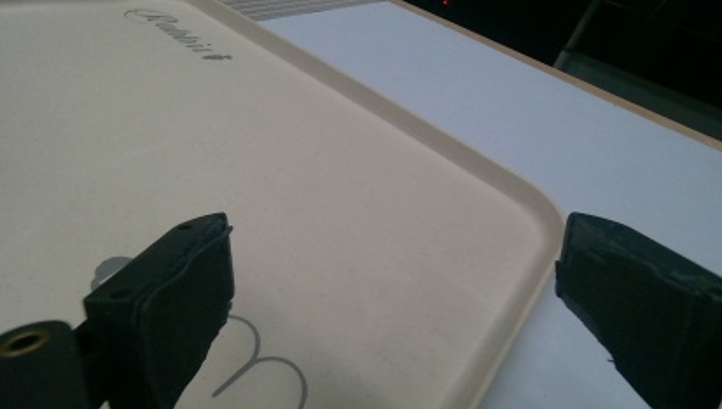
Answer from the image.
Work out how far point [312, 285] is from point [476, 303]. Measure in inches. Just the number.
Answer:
2.7
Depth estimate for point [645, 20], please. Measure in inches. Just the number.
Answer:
54.3
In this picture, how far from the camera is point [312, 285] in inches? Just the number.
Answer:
5.9
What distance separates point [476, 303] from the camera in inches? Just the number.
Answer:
6.2
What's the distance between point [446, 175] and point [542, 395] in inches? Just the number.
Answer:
4.8
